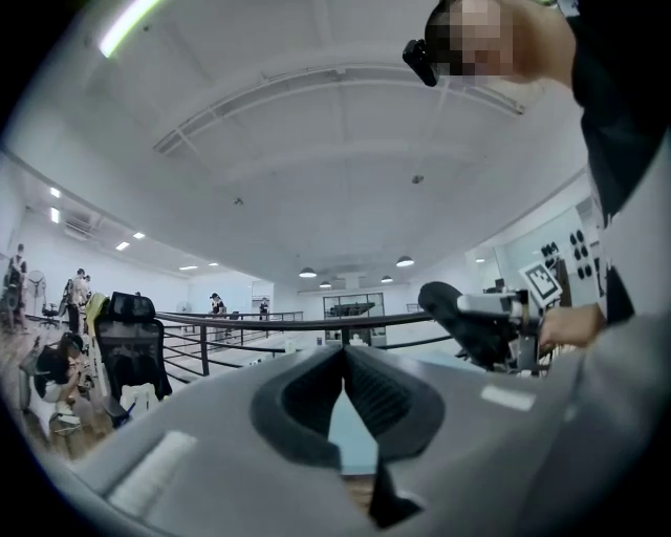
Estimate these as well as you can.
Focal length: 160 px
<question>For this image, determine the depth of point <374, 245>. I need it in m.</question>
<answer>6.017 meters.</answer>
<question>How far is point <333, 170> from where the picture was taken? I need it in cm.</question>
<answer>281.2 centimeters.</answer>
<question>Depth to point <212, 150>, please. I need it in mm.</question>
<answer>1873 millimeters.</answer>
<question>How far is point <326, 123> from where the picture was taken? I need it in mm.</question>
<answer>1877 millimeters.</answer>
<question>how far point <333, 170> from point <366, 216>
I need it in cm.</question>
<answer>180.8 centimeters.</answer>
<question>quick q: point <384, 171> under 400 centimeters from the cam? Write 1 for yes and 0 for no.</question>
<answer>1</answer>
